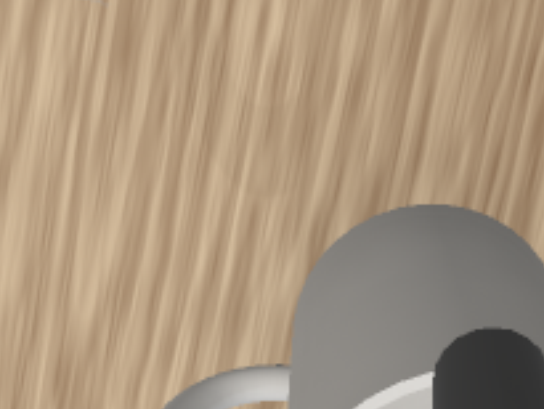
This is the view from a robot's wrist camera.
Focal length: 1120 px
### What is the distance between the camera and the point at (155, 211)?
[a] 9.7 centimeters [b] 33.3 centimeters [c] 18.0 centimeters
b

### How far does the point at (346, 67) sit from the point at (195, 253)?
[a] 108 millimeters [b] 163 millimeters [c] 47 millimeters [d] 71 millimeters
d

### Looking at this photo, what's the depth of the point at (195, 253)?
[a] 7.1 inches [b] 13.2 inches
b

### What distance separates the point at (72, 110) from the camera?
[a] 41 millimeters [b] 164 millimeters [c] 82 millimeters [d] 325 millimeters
d

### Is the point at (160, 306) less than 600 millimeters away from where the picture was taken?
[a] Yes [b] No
a

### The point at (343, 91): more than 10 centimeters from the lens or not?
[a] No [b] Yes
b

